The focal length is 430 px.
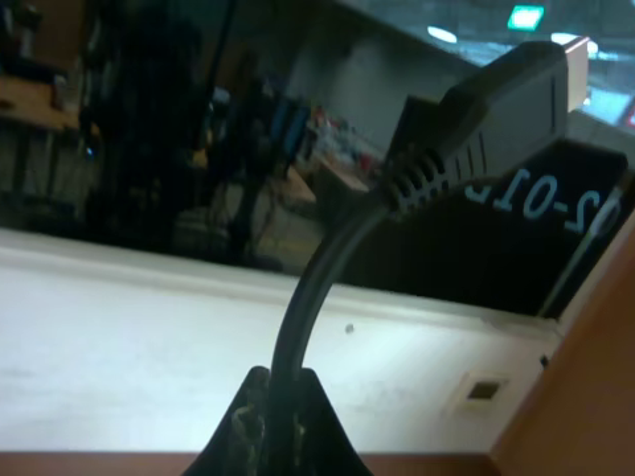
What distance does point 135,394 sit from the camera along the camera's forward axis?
0.71 metres

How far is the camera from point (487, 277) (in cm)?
93.3

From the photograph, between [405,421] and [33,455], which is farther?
[405,421]

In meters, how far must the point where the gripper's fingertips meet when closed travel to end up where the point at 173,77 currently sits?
0.60

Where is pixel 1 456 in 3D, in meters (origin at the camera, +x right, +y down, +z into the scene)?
(-0.522, 0.363, 0.671)

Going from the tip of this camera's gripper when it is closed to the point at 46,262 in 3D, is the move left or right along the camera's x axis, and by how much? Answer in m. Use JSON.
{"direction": "left", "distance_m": 0.367}

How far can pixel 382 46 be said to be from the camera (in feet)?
2.20

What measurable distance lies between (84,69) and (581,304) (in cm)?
110.3

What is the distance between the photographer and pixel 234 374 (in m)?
0.76

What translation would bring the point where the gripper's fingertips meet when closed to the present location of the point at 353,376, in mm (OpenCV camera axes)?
(78, 242, 768)

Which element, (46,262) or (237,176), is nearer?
(46,262)

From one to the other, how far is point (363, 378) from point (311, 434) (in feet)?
2.80

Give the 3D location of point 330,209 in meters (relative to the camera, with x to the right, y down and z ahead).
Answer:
(0.021, -0.050, 0.762)

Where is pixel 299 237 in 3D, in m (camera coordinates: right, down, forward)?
(-0.033, -0.001, 0.767)

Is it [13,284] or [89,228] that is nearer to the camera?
[13,284]

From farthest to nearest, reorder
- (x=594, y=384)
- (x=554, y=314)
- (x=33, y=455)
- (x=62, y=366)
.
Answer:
(x=554, y=314) → (x=594, y=384) → (x=33, y=455) → (x=62, y=366)

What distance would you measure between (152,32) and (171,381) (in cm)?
55.2

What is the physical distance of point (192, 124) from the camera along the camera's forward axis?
24.95 inches

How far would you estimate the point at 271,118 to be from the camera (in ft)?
2.18

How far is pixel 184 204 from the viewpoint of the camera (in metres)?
0.68

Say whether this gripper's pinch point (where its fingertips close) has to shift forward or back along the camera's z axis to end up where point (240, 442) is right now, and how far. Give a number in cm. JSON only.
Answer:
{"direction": "back", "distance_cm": 3.3}

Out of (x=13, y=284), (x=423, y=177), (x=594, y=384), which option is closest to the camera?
(x=423, y=177)

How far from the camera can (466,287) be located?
928 mm

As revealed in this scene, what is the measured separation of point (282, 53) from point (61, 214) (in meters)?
0.41

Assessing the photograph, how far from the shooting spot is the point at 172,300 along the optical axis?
656mm

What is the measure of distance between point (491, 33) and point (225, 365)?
718mm

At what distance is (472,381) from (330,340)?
401 millimetres
